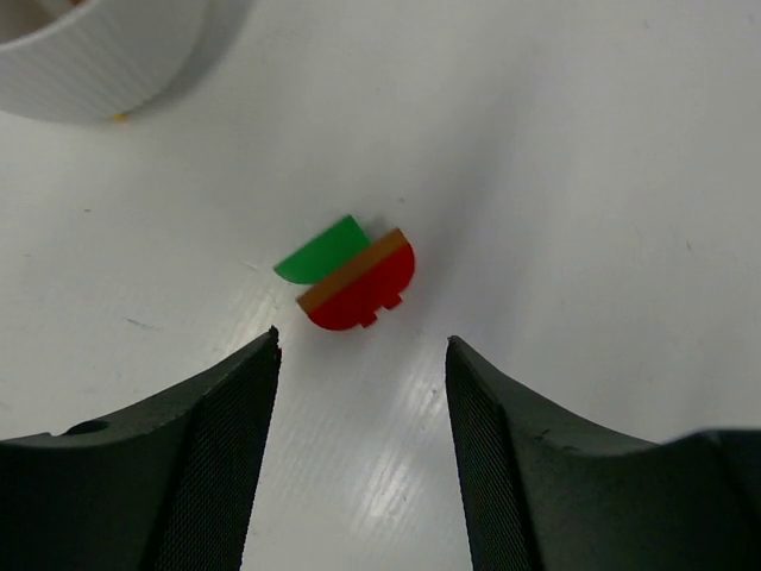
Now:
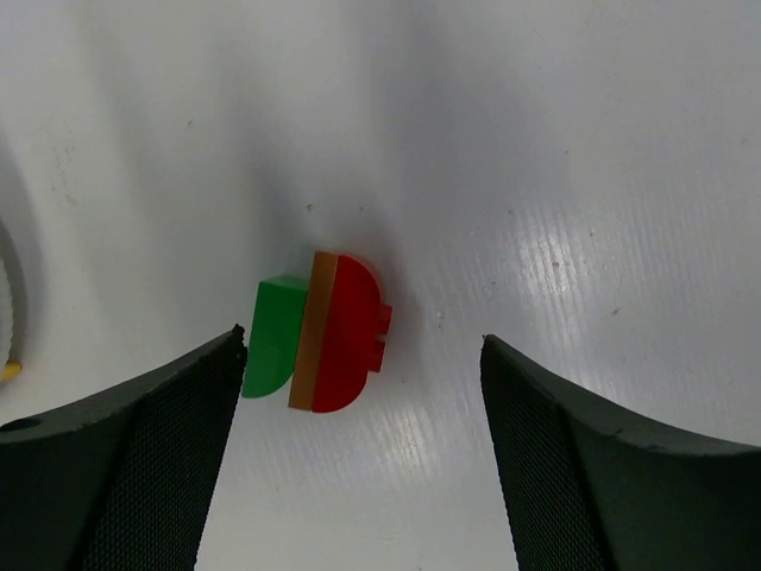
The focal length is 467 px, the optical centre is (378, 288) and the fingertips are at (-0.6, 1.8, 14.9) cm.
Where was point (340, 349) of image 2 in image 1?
[357, 295]
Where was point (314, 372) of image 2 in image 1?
[327, 296]
